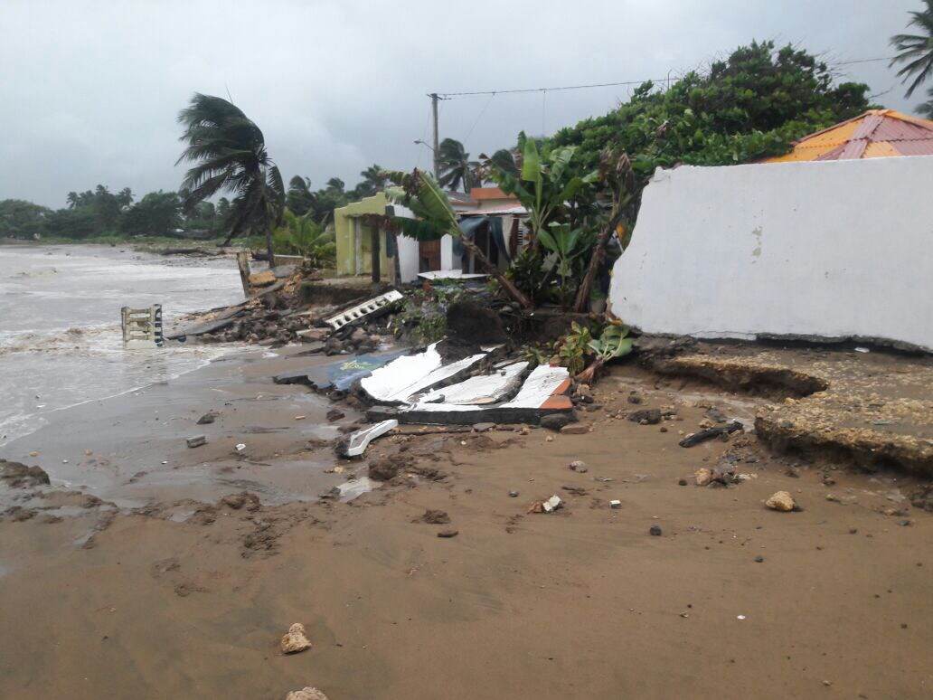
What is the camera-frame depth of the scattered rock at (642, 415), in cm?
687.9
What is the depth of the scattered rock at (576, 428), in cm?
699.6
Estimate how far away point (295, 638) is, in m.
3.490
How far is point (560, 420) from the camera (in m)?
7.223
